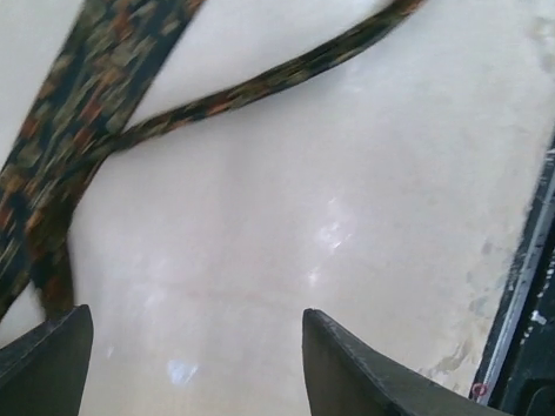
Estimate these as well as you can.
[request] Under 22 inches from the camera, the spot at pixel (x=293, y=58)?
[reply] yes
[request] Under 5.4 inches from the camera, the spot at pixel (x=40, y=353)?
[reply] yes
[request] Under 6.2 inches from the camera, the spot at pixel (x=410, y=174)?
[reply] no
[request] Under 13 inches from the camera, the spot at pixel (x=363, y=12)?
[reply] yes
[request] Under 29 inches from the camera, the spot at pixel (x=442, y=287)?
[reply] yes
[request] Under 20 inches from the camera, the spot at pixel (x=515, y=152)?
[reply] yes
